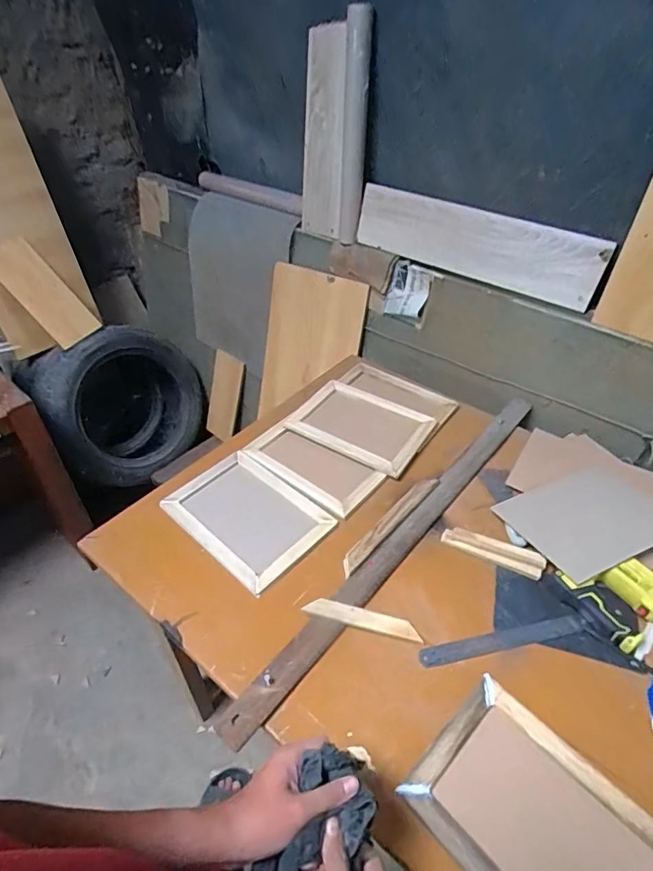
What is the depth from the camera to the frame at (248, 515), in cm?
94.7
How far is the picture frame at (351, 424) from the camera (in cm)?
113.4
